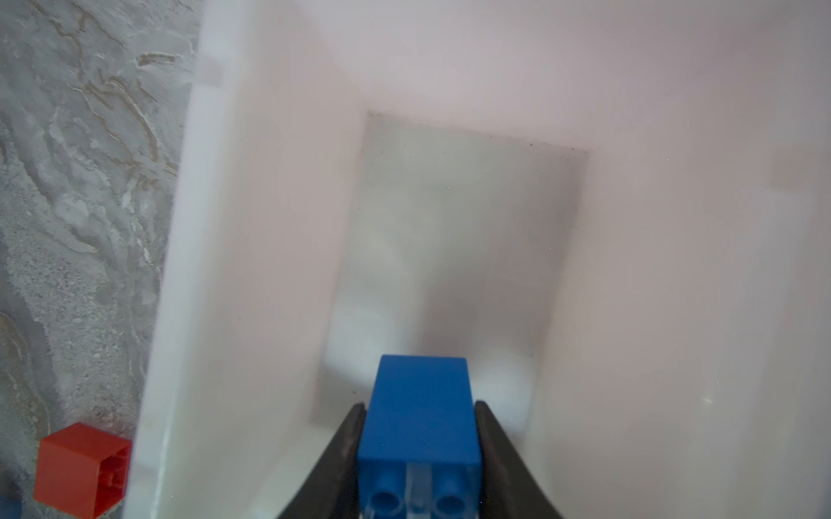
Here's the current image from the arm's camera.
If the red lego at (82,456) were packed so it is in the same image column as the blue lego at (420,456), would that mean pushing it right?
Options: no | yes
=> yes
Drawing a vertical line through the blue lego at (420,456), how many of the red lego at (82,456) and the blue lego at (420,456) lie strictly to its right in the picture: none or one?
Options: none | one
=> none
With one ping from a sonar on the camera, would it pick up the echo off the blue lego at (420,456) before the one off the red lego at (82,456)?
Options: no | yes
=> yes
